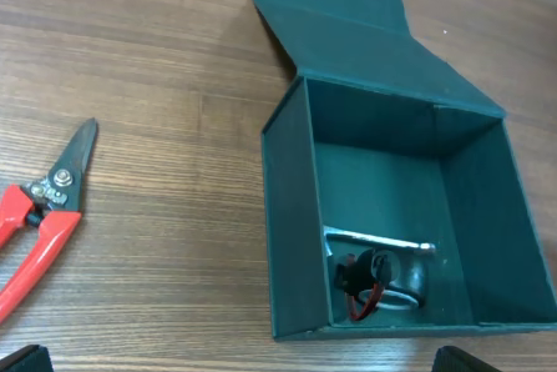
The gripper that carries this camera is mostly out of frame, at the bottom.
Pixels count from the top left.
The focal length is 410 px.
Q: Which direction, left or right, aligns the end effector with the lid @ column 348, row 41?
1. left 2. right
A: 2.
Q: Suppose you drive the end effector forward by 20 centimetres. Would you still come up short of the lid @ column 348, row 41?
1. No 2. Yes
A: 2.
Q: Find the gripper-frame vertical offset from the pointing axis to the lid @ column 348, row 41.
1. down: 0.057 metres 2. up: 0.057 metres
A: 2.
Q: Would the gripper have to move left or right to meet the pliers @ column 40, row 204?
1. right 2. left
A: 2.
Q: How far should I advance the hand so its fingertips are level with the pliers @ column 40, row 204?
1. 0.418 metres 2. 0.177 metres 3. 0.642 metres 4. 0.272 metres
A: 2.
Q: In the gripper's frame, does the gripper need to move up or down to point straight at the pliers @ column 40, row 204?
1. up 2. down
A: 2.
